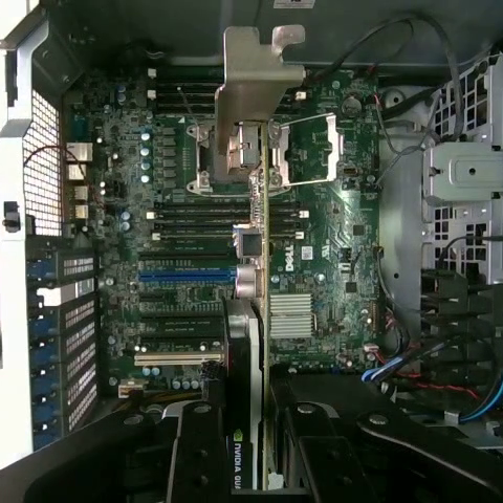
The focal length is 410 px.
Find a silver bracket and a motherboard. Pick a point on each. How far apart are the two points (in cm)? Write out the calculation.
Silver bracket: pixel (258, 78), depth ~ 12.1 cm
Motherboard: pixel (167, 214), depth ~ 40.6 cm
Difference in the image plane ~ 6.8 cm
Depth difference = 40.6 - 12.1 = 28.5 cm
Straight-line distance = sqrt(difference in the image plane**2 + depth difference**2) = sqrt(6.8**2 + 28.5**2) = 29.3 cm
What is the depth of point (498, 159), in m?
0.345
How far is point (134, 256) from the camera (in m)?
0.411
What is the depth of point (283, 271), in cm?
41.8
